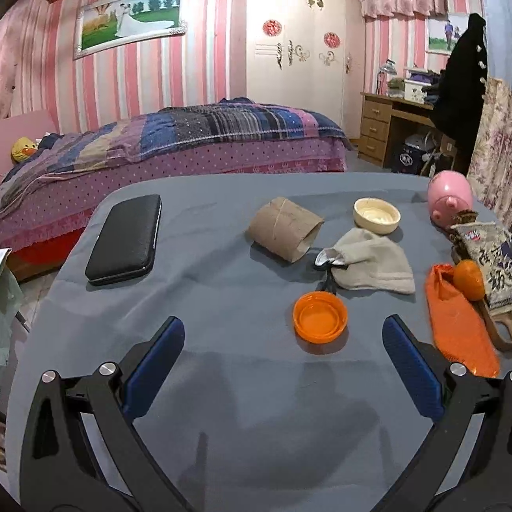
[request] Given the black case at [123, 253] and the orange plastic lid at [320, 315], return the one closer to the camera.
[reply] The orange plastic lid
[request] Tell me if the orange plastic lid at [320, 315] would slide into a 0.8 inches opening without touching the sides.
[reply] No
